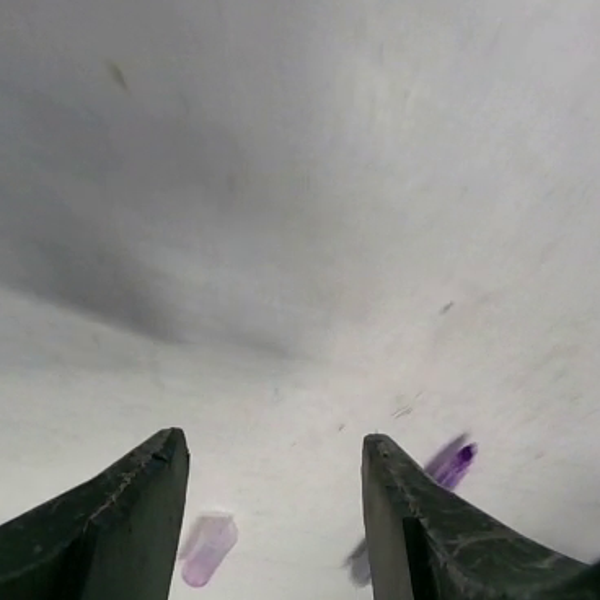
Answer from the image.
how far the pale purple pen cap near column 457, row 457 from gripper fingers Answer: About 0.095 meters.
